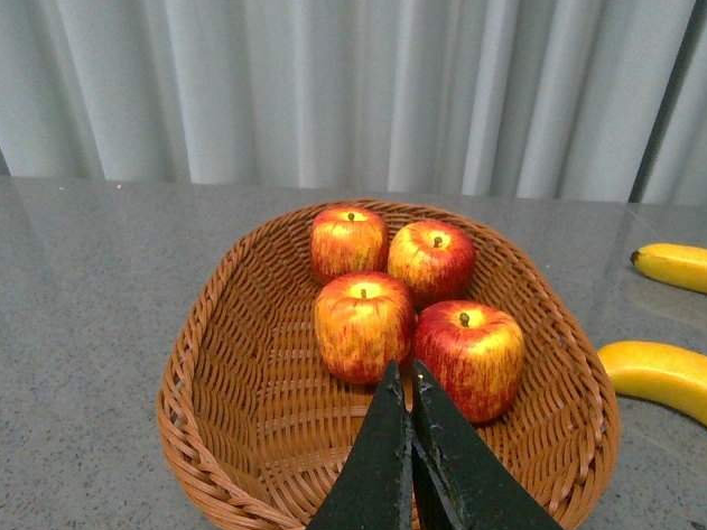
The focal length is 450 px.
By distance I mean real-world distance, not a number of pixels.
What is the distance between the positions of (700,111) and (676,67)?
0.07 metres

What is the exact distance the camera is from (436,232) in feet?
1.18

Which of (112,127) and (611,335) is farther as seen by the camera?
(112,127)

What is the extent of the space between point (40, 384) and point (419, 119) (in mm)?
520

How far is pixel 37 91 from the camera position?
0.64m

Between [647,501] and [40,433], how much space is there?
35.9cm

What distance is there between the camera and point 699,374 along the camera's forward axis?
0.932 feet

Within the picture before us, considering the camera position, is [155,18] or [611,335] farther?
[155,18]

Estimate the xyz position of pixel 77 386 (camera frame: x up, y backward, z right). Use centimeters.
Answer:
(-8.5, -31.2, -19.4)

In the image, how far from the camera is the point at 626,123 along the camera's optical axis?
58.4cm

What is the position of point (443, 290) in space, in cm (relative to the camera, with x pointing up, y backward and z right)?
(-2.0, -34.0, 6.8)

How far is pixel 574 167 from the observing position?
2.101ft

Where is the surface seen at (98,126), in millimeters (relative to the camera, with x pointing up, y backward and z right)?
(199, -639, -366)

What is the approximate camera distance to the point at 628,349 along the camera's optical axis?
1.014ft

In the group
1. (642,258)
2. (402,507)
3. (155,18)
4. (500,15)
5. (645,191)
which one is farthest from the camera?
(645,191)

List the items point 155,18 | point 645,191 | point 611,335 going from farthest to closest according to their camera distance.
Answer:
point 645,191, point 155,18, point 611,335

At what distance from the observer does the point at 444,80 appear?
60.4 cm

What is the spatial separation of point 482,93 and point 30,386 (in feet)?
1.88

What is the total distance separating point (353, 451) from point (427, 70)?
1.955ft

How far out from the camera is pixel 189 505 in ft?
0.77

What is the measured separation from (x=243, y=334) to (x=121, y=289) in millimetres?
182

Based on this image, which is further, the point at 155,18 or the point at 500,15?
the point at 155,18

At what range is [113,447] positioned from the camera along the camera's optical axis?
0.27 meters
